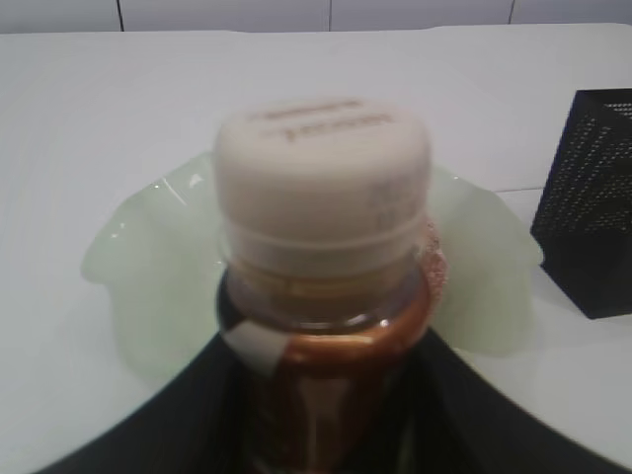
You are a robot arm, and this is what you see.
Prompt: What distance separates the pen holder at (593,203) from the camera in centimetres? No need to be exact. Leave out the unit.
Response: 27

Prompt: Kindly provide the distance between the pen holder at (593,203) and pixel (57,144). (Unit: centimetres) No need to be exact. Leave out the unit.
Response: 45

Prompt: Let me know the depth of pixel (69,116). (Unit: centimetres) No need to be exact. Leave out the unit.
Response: 52

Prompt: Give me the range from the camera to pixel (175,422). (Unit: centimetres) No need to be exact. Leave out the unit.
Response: 7

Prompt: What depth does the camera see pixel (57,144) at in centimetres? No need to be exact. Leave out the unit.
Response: 46

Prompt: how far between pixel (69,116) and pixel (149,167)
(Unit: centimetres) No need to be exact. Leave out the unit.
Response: 17

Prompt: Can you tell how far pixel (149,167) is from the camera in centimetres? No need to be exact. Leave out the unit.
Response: 43

